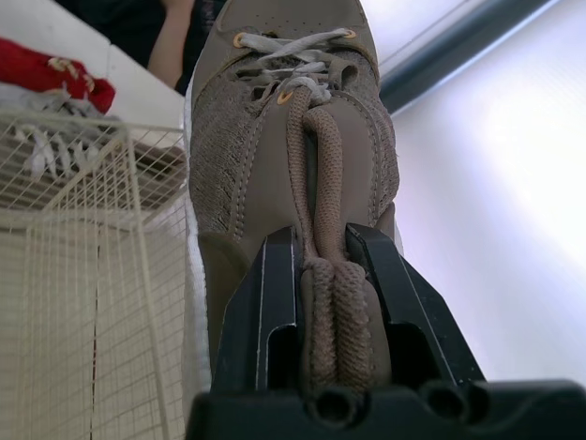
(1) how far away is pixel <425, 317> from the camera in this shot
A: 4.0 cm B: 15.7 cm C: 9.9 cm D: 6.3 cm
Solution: D
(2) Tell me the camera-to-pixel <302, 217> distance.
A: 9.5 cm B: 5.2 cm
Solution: A
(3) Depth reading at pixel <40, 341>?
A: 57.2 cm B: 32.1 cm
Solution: B
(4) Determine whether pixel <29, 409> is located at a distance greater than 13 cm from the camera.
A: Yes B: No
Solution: A
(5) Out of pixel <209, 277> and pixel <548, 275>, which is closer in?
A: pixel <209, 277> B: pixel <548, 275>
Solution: A
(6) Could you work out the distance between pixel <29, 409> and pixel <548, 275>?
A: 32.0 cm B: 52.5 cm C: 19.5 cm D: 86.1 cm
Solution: D
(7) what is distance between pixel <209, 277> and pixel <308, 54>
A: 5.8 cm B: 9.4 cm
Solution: B
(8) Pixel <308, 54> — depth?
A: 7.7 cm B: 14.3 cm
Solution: B
